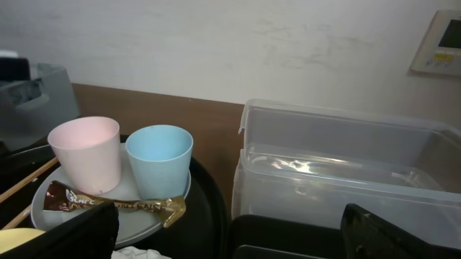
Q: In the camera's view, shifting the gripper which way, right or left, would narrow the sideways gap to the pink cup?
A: left
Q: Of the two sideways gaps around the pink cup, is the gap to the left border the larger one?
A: no
